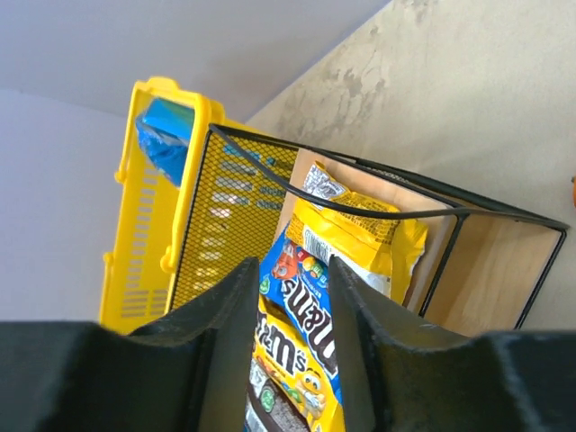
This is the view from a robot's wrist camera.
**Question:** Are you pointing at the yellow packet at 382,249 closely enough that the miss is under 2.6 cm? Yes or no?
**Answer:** No

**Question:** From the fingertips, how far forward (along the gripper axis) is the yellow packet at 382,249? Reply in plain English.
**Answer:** Roughly 2.9 cm ahead of the tips.

